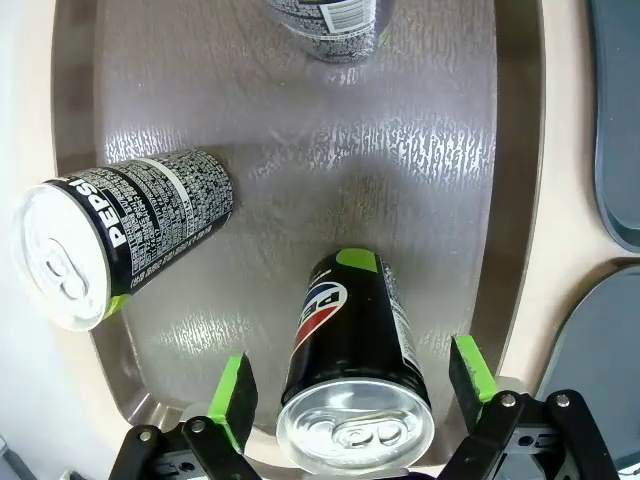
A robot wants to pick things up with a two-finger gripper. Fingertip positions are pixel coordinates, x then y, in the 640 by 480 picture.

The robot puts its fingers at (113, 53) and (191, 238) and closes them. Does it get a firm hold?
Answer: No

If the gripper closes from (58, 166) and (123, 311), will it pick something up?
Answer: Yes

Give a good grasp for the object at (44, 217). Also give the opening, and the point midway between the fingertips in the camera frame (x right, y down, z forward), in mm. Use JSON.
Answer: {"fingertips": [[67, 149], [146, 314]], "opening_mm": 74, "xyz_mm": [-84, -4, 123]}

